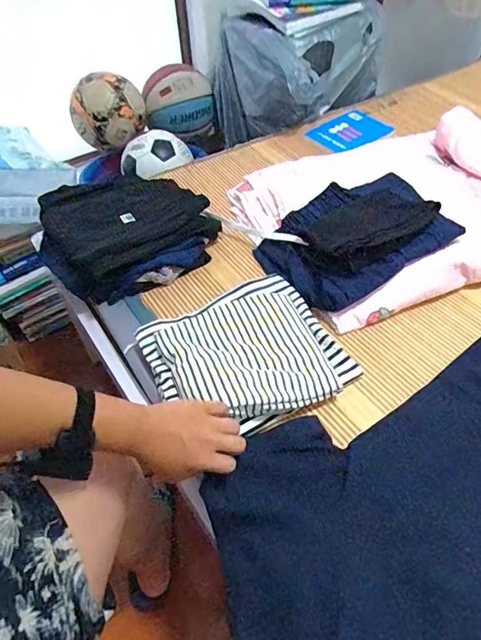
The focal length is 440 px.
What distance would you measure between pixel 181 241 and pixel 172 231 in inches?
0.97

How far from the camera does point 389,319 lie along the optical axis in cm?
73.2

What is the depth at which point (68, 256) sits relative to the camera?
742mm

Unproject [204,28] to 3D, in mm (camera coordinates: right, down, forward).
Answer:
(-110, -895, 1337)

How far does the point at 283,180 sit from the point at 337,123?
356mm

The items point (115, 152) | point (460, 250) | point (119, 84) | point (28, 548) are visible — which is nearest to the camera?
point (28, 548)

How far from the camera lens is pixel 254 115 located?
1.19 metres

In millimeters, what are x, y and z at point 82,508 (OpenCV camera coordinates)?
(-176, 211, 488)

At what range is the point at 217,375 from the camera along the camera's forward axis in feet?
1.95

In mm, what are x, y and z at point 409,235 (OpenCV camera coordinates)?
(279, -140, 720)

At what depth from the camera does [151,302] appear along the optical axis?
2.478 ft

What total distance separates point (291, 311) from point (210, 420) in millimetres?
270

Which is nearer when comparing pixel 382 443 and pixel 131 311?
pixel 382 443

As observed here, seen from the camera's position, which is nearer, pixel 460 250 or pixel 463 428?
pixel 463 428

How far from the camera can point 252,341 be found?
0.66 metres

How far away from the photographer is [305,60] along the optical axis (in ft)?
3.44

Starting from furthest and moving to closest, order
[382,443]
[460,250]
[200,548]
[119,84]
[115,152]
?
[115,152], [119,84], [200,548], [460,250], [382,443]

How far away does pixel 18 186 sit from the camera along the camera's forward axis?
1.01 meters

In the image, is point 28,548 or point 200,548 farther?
point 200,548

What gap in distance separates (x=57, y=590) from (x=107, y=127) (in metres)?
1.09

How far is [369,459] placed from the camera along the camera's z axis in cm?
55.6

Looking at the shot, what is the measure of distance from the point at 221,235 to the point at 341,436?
0.46m

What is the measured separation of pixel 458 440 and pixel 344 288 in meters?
0.28
